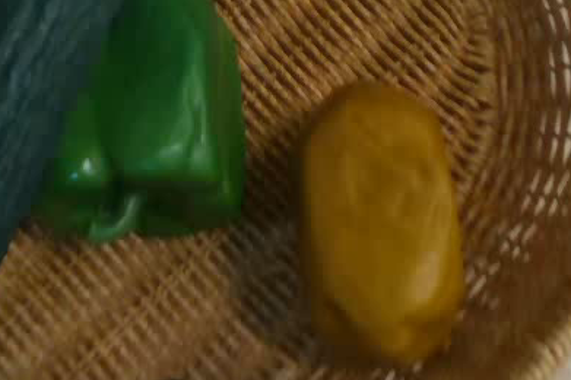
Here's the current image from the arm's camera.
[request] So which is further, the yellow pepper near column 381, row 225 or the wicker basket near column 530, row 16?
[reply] That would be the wicker basket.
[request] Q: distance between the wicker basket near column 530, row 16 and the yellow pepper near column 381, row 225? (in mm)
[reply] About 124 mm.
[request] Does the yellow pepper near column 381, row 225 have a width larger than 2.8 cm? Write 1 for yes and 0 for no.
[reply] 1
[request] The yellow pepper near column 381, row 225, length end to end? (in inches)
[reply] around 3 in
